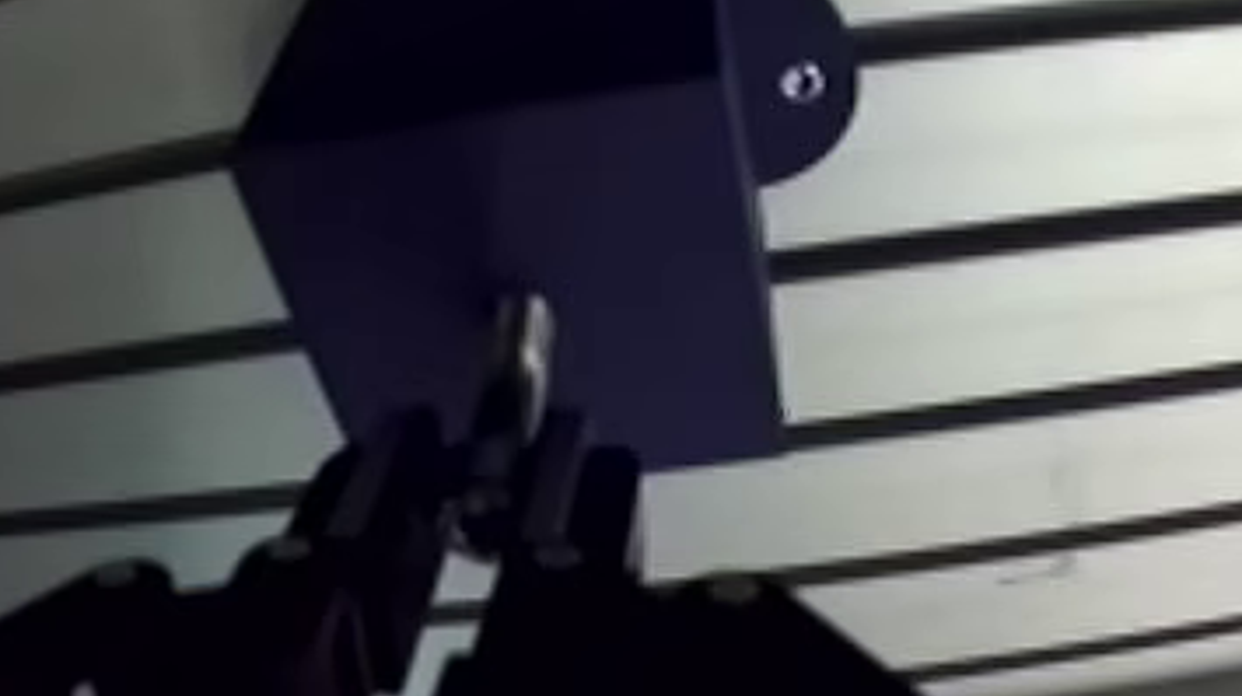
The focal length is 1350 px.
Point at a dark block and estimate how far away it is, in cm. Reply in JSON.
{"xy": [491, 134], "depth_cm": 18.6}
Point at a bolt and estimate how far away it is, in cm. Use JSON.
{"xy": [802, 82], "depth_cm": 25.0}
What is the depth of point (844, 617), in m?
0.364
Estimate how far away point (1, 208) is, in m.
0.279
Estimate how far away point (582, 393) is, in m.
0.215
